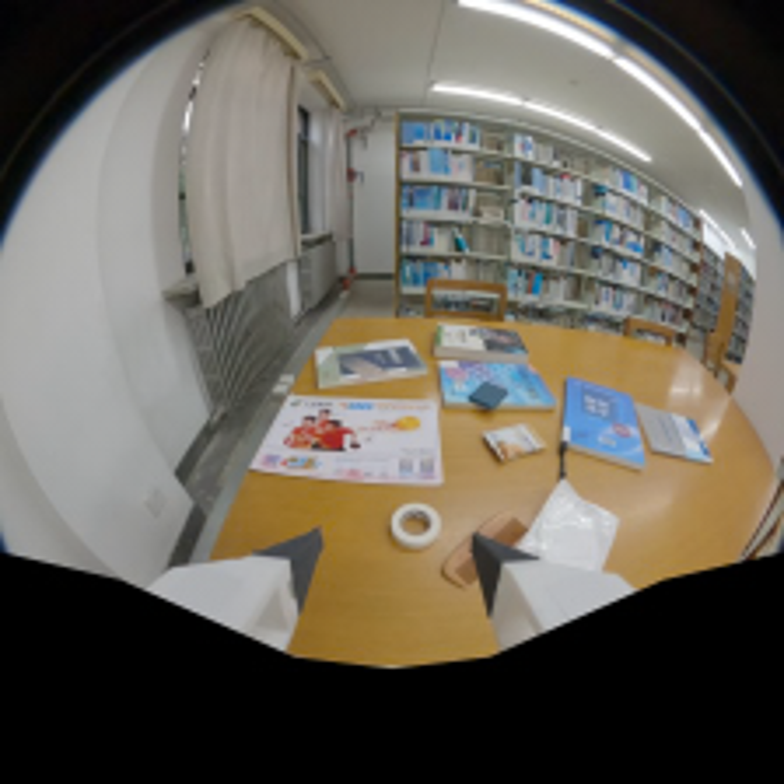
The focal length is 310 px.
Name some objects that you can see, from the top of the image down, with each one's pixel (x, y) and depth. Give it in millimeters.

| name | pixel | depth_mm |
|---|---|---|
| blue book | [439, 159] | 1818 |
| beige curtain | [337, 197] | 3379 |
| bookshelf | [579, 236] | 2085 |
| white radiator | [316, 264] | 3187 |
| blue book | [523, 386] | 668 |
| dark blue square object | [488, 397] | 622 |
| blue book | [600, 421] | 554 |
| white poster | [313, 435] | 554 |
| white tape roll | [421, 512] | 403 |
| clear plastic bag | [572, 530] | 354 |

